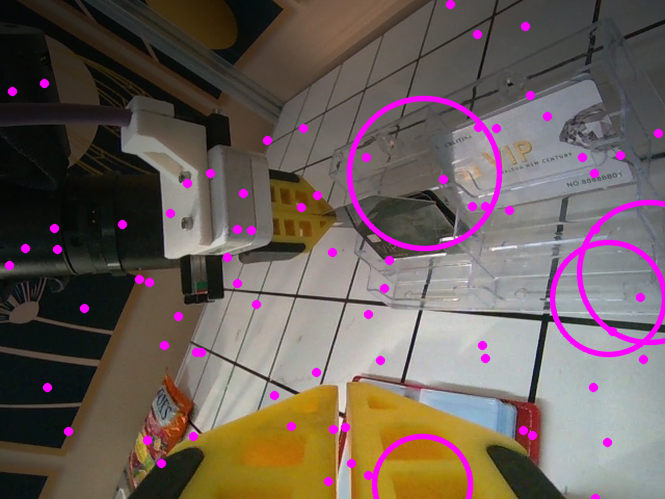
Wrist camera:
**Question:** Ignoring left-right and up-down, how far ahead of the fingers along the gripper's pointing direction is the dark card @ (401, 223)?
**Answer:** 20.4 centimetres.

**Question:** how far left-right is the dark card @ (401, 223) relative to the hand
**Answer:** Right: 4.7 centimetres.

